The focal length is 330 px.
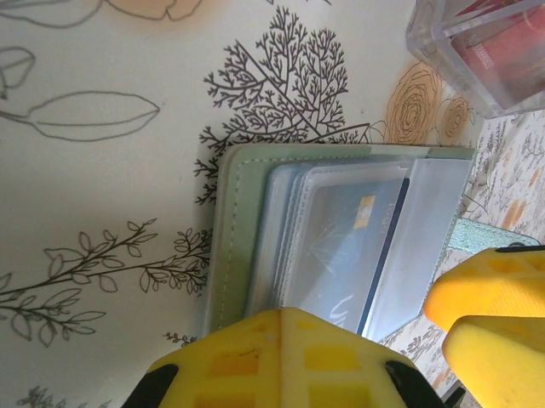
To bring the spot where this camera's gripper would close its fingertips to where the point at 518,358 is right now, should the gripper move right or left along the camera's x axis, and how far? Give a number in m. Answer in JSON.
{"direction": "right", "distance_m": 0.058}

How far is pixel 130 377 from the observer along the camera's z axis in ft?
0.265

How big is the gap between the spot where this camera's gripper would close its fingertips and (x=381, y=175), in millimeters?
55

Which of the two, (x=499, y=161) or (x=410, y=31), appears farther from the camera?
(x=499, y=161)

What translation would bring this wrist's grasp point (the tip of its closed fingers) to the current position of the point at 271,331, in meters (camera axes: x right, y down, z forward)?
(-0.003, -0.005, -0.017)

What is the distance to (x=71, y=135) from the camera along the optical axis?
0.180 feet

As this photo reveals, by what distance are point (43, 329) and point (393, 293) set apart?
0.137m

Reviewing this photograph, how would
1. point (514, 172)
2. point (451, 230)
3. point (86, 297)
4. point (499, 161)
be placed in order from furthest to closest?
point (514, 172) → point (499, 161) → point (451, 230) → point (86, 297)

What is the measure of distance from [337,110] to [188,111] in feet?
0.156

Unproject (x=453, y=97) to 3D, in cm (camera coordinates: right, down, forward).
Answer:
(7.9, -4.7, 14.5)

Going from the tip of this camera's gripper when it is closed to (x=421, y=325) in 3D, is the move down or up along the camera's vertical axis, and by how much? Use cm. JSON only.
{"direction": "down", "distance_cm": 5.4}

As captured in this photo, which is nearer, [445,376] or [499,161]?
[499,161]

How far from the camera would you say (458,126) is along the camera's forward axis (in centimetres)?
16.0

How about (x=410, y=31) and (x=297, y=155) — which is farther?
(x=410, y=31)

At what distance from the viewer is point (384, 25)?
0.098 m

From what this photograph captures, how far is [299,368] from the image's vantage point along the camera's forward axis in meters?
0.062

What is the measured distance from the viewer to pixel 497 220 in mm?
288

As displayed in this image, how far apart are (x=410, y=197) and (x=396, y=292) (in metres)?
0.053

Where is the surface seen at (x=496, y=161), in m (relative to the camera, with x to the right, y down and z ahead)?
(0.150, -0.029, 0.223)

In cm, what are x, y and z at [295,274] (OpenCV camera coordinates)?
(0.6, 1.9, 9.1)

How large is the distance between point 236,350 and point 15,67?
6.3 centimetres

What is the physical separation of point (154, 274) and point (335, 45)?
0.074 m

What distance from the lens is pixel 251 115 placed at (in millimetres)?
78

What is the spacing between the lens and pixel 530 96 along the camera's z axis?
0.153m

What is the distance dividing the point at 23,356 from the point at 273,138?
0.069 meters

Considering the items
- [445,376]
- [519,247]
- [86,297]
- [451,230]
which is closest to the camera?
[86,297]

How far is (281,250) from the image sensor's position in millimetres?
85
